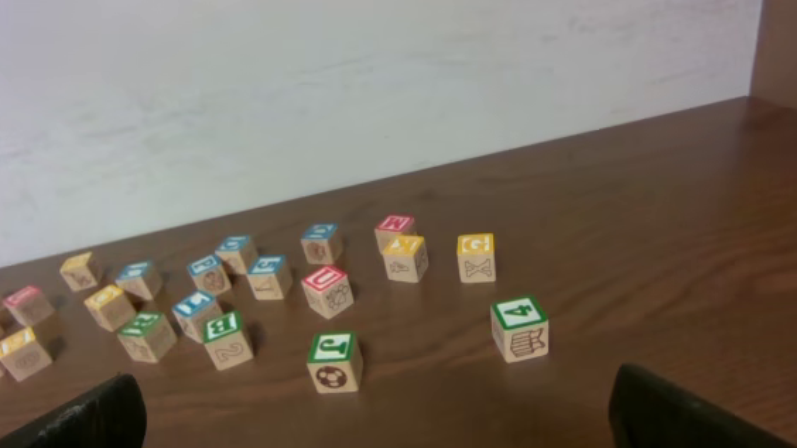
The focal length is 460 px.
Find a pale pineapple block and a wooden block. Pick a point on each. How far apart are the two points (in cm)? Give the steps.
Pale pineapple block: at (270, 272), depth ≈ 42.0 cm
Wooden block: at (327, 286), depth ≈ 38.3 cm
Gap in the image plane ≈ 5.6 cm
Depth gap = 42.0 - 38.3 = 3.7 cm
Total distance = √(gap in the image plane² + depth gap²) = √(5.6² + 3.7²) = 6.7 cm
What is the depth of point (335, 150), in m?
0.603
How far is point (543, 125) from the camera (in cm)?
61.3
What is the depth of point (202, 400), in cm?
34.2
